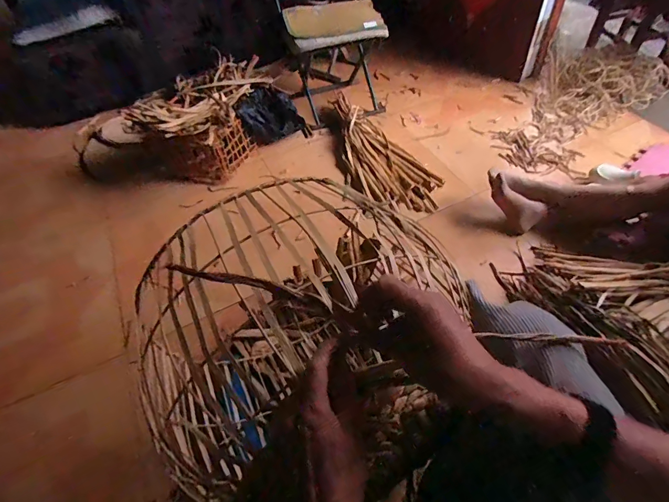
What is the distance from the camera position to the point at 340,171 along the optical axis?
56.17 inches

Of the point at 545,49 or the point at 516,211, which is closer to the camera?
the point at 516,211

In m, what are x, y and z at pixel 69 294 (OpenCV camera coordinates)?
(-0.776, 0.129, 1.152)

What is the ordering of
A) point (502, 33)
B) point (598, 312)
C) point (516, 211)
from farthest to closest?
point (502, 33), point (516, 211), point (598, 312)

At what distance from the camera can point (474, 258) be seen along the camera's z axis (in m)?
1.111

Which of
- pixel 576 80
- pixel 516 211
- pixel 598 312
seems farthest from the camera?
pixel 576 80

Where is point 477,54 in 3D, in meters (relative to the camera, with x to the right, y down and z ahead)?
(0.715, -0.981, 1.833)

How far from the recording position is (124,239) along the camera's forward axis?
49.91 inches

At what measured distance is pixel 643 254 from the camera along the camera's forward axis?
1.051m

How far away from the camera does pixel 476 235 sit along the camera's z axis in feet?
3.787

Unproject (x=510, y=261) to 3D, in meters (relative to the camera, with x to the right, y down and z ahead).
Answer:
(0.524, 0.033, 1.082)

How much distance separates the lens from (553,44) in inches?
61.01

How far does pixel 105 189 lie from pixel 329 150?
0.856m

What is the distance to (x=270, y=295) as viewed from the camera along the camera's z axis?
419mm

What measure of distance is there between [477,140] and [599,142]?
47.5 centimetres

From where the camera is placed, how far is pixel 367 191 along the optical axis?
129.8 centimetres

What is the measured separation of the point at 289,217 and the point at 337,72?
1590mm

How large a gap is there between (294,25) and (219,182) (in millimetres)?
654

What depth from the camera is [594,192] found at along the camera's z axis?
1072 mm

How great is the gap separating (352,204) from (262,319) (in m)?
0.224

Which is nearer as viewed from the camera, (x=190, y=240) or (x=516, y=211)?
(x=190, y=240)

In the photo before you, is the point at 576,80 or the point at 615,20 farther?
the point at 615,20

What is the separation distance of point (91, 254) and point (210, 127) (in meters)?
0.545
